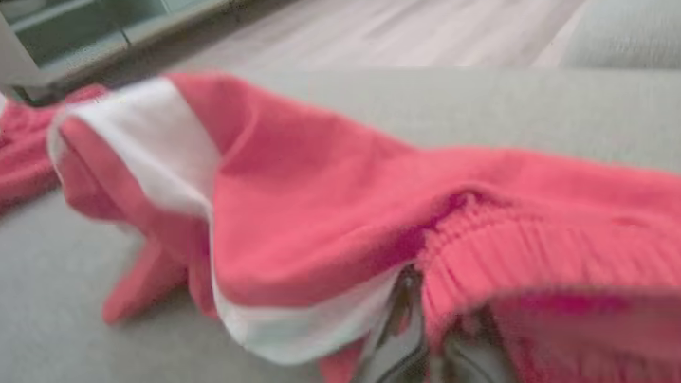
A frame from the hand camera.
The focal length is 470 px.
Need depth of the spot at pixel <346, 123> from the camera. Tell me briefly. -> 7.0 inches from the camera.
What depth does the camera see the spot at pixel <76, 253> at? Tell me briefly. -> Around 10.8 inches.
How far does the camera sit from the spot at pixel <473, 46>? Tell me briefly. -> Looks like 56.5 inches.
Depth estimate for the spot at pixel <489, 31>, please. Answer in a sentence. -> It's roughly 59.6 inches from the lens.
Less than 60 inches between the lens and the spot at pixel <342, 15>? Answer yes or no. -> No
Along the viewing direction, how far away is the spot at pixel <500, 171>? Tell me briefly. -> Somewhere near 6.2 inches.
